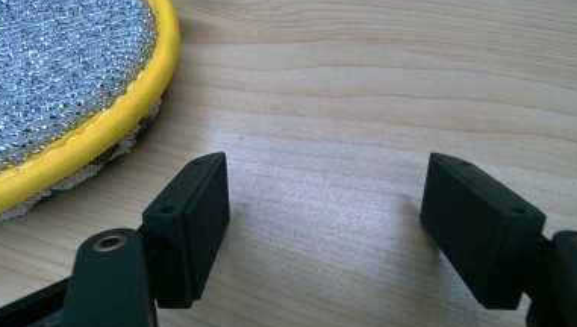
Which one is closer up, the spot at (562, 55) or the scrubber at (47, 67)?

The scrubber at (47, 67)

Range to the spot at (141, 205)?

Roughly 113 mm

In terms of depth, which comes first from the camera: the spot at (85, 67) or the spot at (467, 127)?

The spot at (85, 67)

